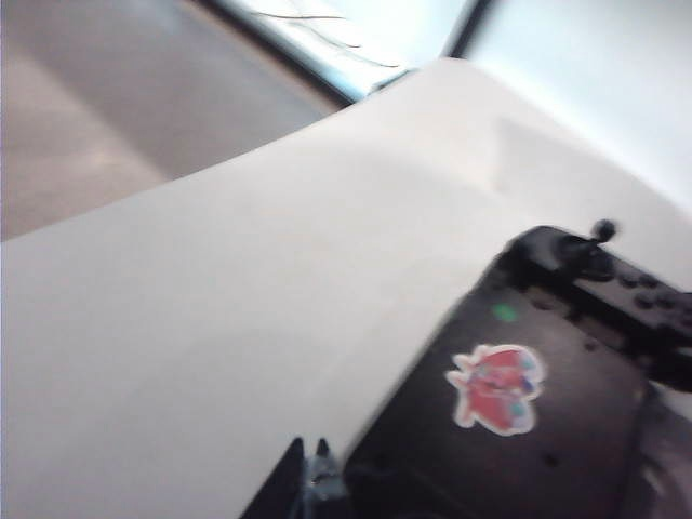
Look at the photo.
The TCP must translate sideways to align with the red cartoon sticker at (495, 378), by 0.062 metres to the right.
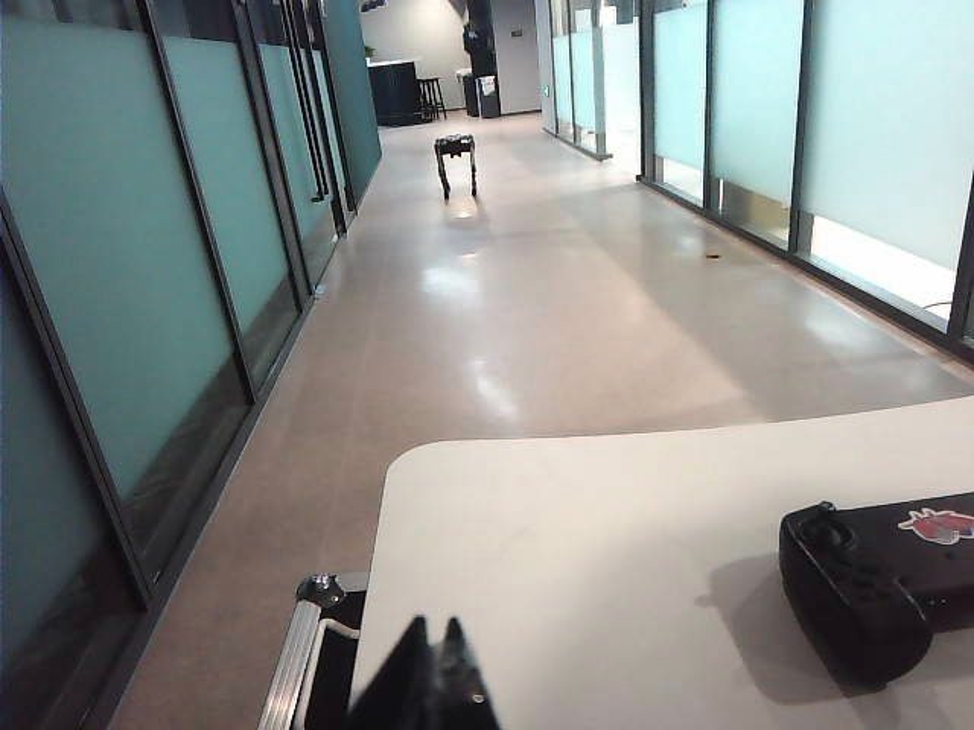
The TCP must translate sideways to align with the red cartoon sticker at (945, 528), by 0.273 metres to the right.
